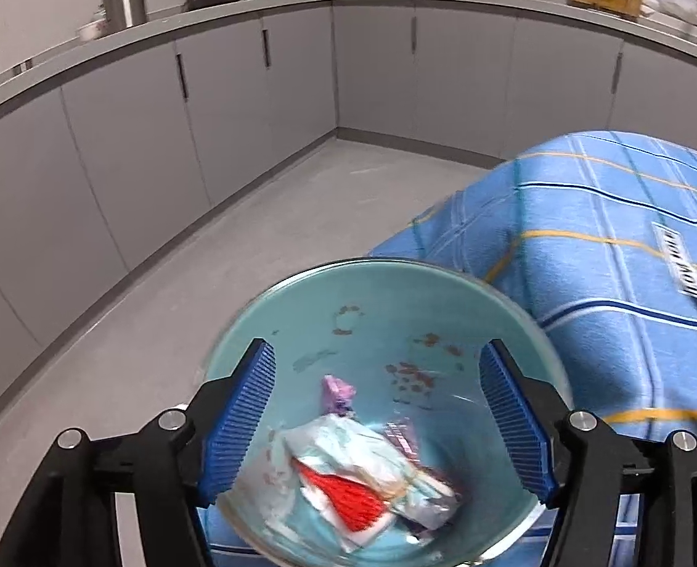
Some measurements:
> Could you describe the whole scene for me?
Two dark gripper fingers with ridged blue pads reach toward a round teal container with crumpled wrappers, a bright red item and some reddish-brown marks inside. A blue cloth with white, dark and yellow-orange stripes lies around it on the right. In the background, a grey floor leads to a row of grey cabinets under a countertop.
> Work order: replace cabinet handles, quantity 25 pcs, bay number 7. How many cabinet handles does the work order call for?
25 pcs
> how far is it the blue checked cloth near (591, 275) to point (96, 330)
127.1 cm
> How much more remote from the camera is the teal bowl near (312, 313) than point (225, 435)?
21.8 cm
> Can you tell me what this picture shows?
A two-fingered gripper is positioned over a teal bowl holding crumpled wrappers and a red item, with a blue striped cloth beside it and grey cabinets behind.
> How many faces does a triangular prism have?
A triangular prism has five faces.
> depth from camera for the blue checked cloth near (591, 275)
22.8 cm
